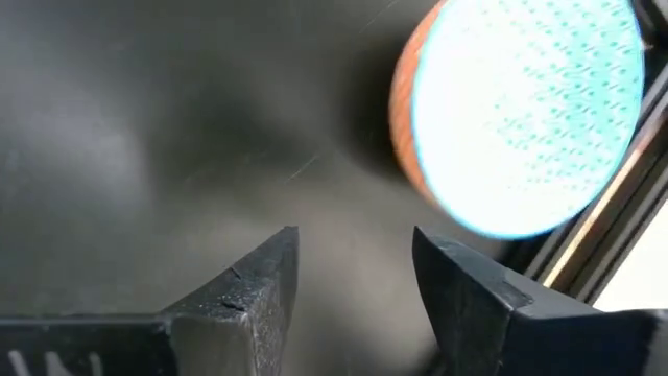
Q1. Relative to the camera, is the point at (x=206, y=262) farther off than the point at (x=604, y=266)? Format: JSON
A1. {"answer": false}

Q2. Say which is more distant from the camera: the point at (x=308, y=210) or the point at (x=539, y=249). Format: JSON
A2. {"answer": "point at (x=539, y=249)"}

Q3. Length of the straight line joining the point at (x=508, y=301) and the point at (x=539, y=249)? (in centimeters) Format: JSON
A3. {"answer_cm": 19.5}

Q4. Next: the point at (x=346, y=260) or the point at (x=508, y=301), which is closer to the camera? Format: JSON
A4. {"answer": "point at (x=508, y=301)"}

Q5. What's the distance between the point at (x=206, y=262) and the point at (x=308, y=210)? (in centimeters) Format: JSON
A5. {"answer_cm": 6.0}

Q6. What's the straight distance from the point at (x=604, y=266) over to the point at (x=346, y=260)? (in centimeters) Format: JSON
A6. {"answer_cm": 19.3}

